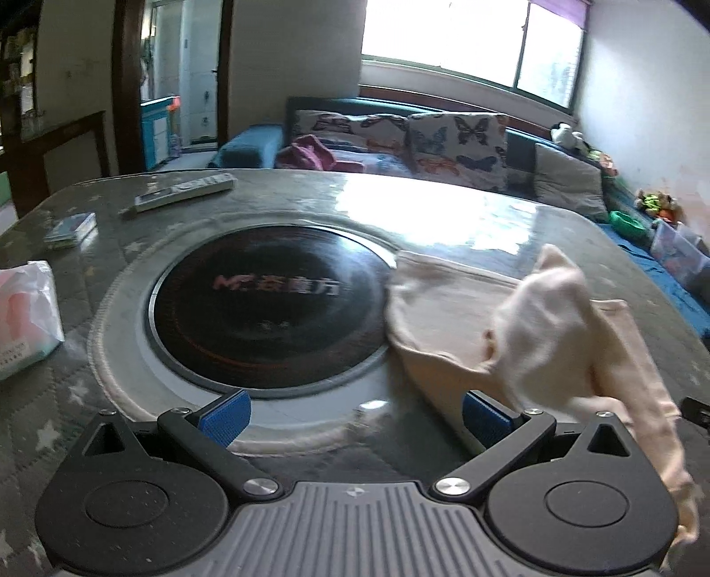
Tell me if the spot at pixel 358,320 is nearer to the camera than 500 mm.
Yes
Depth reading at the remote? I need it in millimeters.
383 mm
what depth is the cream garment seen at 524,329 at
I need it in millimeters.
213 mm
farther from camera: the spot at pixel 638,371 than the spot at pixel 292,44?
No
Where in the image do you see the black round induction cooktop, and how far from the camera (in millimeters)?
266,311, 245 mm
